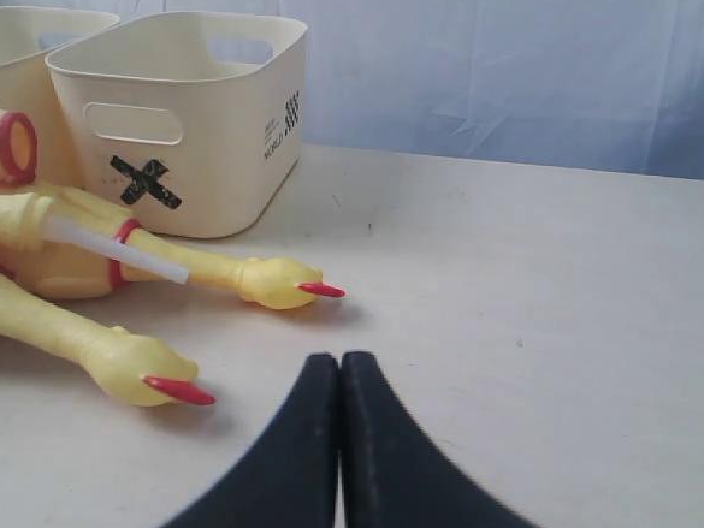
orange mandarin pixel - not in the image
